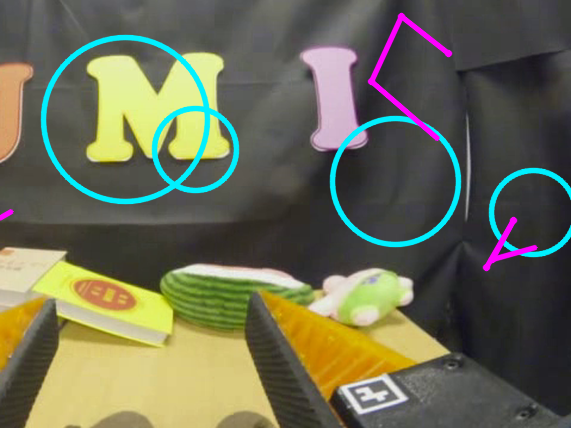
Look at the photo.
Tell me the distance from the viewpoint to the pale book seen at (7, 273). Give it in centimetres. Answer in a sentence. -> The pale book seen at (7, 273) has a depth from the camera of 61.8 centimeters.
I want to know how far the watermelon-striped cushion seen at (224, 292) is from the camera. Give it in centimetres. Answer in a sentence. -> The watermelon-striped cushion seen at (224, 292) lies at roughly 70.2 centimeters from the camera.
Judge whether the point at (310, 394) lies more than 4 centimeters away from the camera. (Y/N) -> Y
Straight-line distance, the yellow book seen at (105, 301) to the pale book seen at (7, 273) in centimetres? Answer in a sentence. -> Measured point to point, the yellow book seen at (105, 301) and the pale book seen at (7, 273) are 21.0 centimeters apart.
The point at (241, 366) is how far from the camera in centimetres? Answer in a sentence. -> The z-distance from the camera to the point at (241, 366) is 61.6 centimeters.
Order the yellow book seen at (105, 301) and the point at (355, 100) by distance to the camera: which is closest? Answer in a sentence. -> Between the point at (355, 100) and the yellow book seen at (105, 301), the nearer to the camera turns out to be the yellow book seen at (105, 301).
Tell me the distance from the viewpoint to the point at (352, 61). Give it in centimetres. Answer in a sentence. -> Along the camera's viewing axis, the point at (352, 61) is 102.0 centimeters out.
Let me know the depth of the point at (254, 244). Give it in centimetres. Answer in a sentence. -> The image puts the point at (254, 244) at a depth of 104.3 centimeters.
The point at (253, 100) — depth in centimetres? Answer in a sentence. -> From the viewpoint of this photo, the point at (253, 100) is 98.0 centimeters away.
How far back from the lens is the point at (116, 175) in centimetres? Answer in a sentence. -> The distance from the camera to the point at (116, 175) is 91.1 centimeters.
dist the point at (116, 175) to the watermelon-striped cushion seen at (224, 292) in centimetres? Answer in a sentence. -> The point at (116, 175) and the watermelon-striped cushion seen at (224, 292) sit about 46.8 centimeters from each other.
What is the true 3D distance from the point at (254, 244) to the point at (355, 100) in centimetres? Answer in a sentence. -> Going straight from the point at (254, 244) to the point at (355, 100) covers 52.7 centimeters.
